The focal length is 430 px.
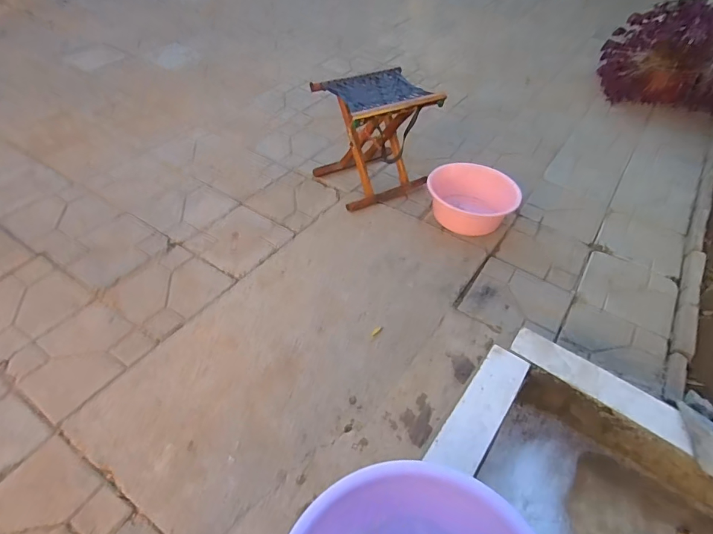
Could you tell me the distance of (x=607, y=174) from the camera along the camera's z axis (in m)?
1.67

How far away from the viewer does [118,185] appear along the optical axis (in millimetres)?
1459

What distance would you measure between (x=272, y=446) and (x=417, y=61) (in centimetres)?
212.0

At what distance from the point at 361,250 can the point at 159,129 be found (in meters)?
1.09

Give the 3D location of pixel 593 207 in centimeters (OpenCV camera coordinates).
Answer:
(82.7, -21.0, 149.2)

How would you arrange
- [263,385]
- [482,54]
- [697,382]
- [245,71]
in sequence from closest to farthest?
[263,385] → [697,382] → [245,71] → [482,54]

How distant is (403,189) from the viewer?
57.09 inches

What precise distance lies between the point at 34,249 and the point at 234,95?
1.12m

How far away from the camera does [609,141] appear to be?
1.86 m

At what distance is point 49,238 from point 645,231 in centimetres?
183.5

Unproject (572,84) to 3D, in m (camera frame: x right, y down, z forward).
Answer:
(1.131, -0.954, 2.234)

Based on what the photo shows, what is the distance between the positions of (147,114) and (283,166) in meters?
0.75

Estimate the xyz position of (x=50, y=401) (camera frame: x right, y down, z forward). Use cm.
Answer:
(-62.2, 27.5, 87.0)

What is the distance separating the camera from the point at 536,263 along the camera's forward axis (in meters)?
1.26

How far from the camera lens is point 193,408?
2.842ft

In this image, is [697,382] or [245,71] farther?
[245,71]

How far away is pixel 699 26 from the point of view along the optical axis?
1861 mm

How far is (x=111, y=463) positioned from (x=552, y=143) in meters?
1.87

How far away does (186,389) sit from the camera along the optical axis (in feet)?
2.94

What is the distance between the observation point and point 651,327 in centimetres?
111.4

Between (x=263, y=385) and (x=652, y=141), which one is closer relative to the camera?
(x=263, y=385)

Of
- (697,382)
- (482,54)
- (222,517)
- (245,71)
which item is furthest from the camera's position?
(482,54)
